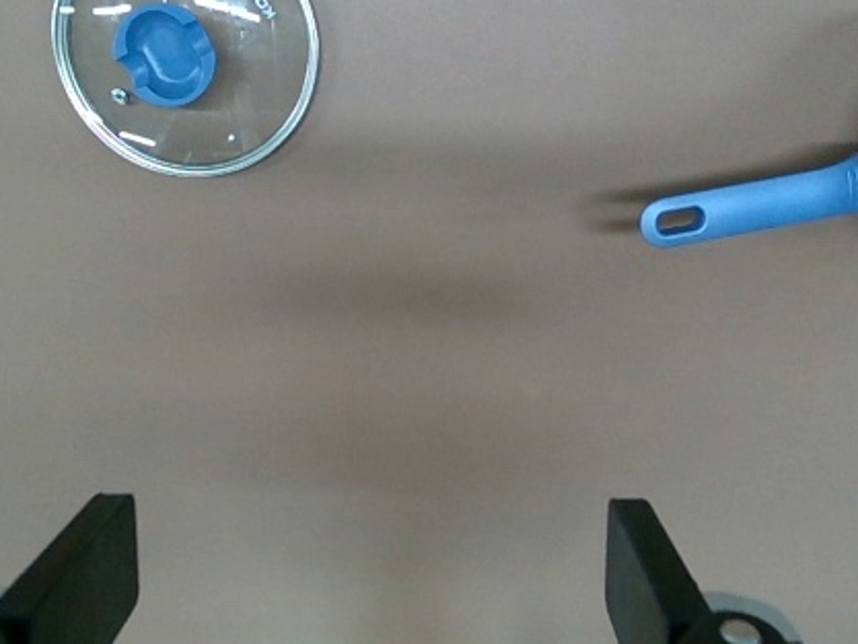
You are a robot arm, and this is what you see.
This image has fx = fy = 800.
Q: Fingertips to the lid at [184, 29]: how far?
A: The straight-line distance between the gripper tips and the lid at [184, 29] is 14.7 in.
